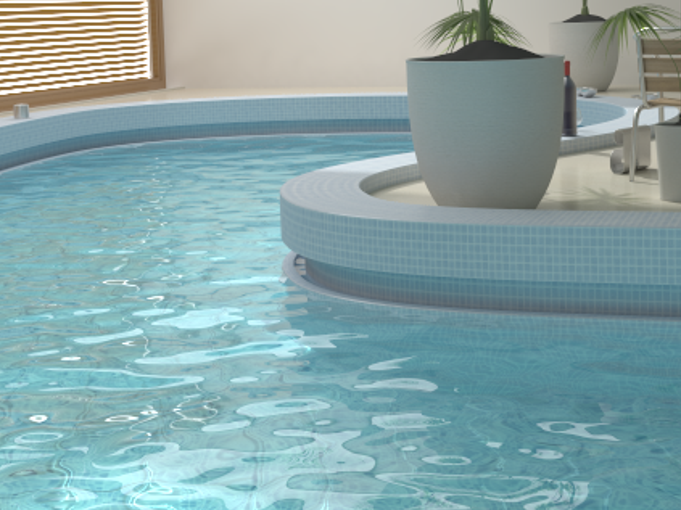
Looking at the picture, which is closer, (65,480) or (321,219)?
(65,480)

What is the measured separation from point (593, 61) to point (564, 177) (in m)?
6.08

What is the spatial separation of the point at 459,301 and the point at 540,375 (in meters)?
1.02

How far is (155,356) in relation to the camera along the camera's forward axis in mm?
4790

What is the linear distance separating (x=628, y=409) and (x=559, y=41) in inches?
365

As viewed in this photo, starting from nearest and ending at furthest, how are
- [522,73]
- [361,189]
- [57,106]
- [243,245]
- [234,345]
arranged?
[234,345] < [522,73] < [361,189] < [243,245] < [57,106]

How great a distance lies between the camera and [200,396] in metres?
4.29

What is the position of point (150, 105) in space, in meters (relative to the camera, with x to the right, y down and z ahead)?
(-1.62, -1.28, 12.13)

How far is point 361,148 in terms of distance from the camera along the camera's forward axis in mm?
11171

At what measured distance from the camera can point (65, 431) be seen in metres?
3.98

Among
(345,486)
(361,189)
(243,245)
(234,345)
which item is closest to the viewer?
(345,486)

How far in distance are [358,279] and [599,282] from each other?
102 centimetres

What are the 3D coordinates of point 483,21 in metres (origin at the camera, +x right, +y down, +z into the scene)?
(0.59, -0.97, 5.85)

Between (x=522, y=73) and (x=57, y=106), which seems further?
(x=57, y=106)

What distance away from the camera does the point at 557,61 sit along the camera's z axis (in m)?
5.72

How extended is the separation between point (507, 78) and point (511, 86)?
4cm

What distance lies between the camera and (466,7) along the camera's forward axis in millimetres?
14334

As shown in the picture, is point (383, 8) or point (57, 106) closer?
point (57, 106)

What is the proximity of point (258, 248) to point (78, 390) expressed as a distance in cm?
246

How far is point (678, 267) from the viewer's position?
4968 mm

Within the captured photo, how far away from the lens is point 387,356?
15.4 ft

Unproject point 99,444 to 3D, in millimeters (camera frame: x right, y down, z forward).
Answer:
(-639, 499, 3859)

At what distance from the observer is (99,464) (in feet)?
12.1
